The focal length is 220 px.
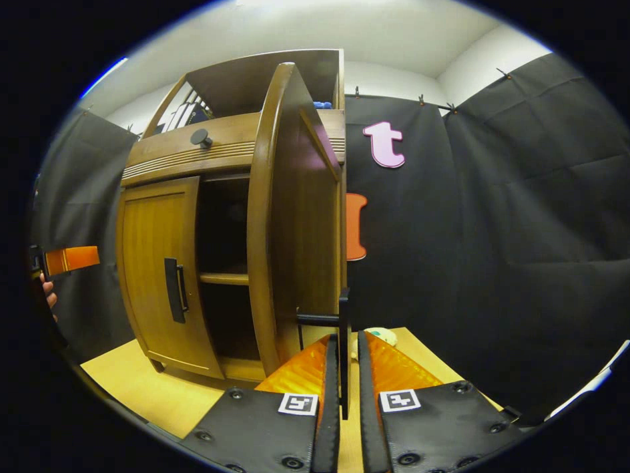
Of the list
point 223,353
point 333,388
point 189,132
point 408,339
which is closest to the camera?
point 333,388

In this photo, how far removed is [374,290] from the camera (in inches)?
35.97

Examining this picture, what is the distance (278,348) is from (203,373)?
0.466m

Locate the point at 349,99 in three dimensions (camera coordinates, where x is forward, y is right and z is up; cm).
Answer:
(95.3, 16.3, 87.1)

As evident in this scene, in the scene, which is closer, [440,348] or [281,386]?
[281,386]

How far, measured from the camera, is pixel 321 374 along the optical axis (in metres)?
0.084

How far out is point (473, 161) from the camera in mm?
820

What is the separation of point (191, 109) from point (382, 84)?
123.7 cm

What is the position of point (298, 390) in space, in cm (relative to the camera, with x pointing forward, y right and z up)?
(7.0, -1.0, -7.6)

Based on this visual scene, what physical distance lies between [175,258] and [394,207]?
87.8 centimetres

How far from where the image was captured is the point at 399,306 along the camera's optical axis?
2.937 ft

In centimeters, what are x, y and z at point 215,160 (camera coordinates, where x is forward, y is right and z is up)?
(36.9, -20.2, 17.2)

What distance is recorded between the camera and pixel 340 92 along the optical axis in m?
0.425

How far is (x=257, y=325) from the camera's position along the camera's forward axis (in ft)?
0.396

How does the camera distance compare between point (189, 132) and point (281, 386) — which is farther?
point (189, 132)

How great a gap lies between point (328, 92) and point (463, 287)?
3.894 feet

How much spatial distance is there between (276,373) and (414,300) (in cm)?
97.7

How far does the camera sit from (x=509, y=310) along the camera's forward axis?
55.6 centimetres

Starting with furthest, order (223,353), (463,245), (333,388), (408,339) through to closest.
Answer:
(463,245) > (408,339) > (223,353) > (333,388)

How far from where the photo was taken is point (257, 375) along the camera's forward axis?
40.5cm

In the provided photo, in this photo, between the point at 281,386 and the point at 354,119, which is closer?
the point at 281,386

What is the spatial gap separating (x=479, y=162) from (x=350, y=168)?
685mm

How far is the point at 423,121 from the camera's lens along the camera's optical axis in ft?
3.070
